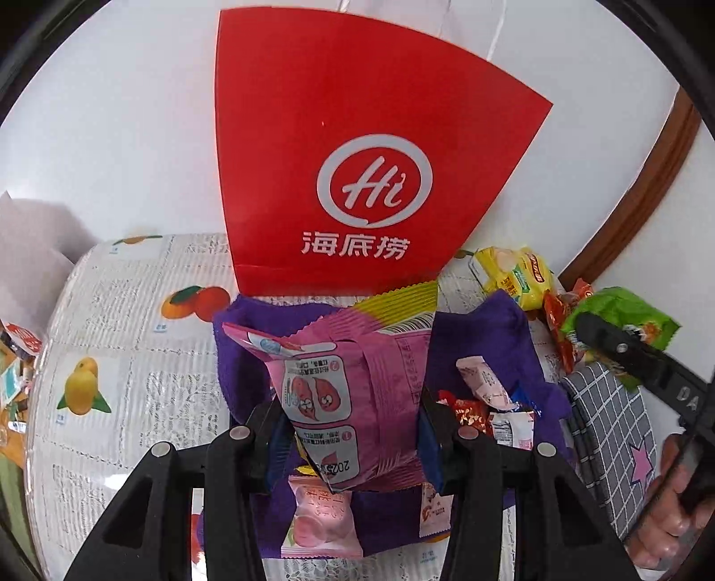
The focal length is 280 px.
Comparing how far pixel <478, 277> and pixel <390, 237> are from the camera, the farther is pixel <478, 277>.
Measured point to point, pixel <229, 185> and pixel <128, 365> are 20.3 cm apart.
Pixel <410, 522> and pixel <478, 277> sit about 34.2 cm from each other.
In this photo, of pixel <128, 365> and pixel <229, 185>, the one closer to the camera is pixel <229, 185>.
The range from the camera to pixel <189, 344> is 23.8 cm.
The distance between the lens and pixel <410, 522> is 17.4 cm.
